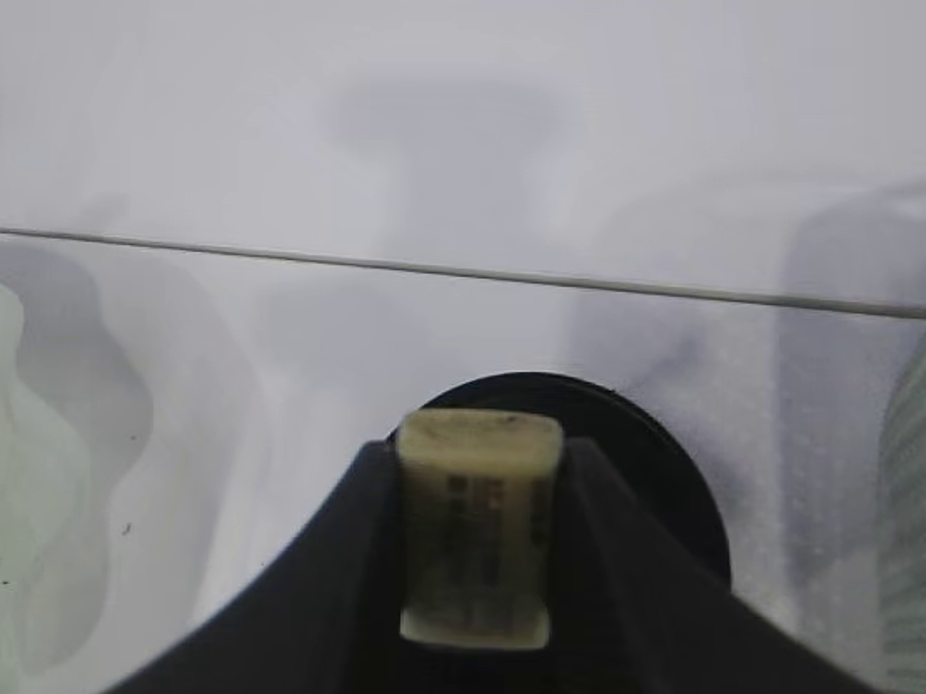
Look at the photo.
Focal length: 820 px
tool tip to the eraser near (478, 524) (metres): 0.014
